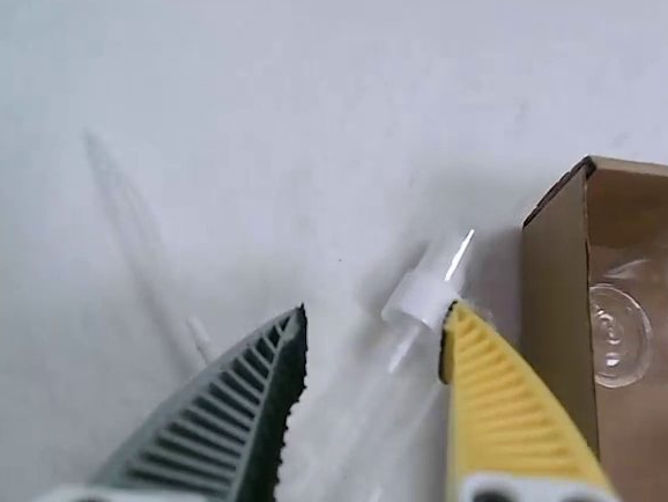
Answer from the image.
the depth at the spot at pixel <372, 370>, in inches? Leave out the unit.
7.3
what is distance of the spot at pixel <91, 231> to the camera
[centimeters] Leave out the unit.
19.8
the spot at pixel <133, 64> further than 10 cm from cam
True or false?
true
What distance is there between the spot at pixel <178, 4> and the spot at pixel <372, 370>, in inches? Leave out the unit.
7.6
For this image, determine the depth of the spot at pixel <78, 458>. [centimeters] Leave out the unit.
16.7
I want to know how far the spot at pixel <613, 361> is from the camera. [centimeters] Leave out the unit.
18.9
